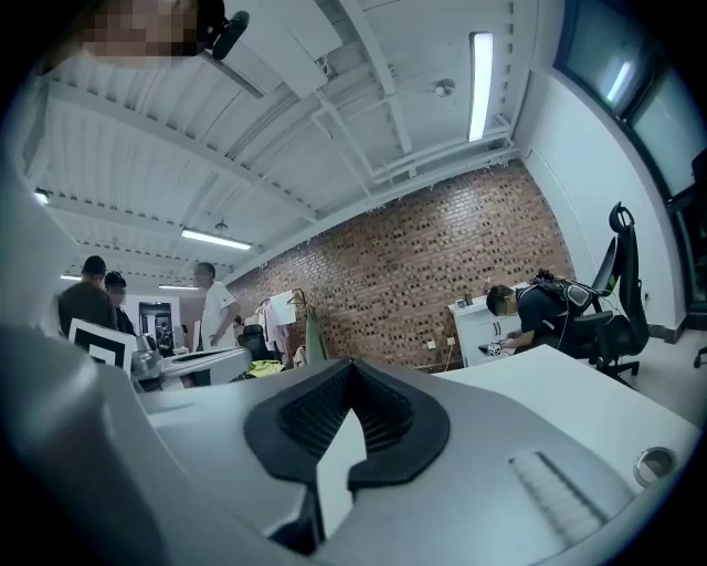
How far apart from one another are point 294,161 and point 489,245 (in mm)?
2562

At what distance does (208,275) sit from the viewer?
54.53 inches

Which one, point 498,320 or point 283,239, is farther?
point 283,239

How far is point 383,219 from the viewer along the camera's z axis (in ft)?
7.477

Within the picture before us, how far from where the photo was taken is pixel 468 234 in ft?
5.858

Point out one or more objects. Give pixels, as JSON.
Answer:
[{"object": "ring", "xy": [654, 465]}]

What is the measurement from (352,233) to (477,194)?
1.829 metres

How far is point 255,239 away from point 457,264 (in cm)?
359.5

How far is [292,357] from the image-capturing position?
260.9 centimetres

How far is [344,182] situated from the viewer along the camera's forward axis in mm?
2280

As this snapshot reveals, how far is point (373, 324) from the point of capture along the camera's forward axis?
2.215 m

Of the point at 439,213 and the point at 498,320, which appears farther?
the point at 439,213

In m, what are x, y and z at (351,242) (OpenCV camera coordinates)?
(-0.031, -0.527, 2.461)

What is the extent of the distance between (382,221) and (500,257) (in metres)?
1.597

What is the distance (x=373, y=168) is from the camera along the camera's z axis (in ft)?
6.856

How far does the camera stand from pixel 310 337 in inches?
81.69

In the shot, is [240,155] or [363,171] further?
[363,171]

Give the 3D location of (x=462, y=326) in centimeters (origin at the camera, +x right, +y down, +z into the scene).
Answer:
(102.6, 46.2, 139.0)
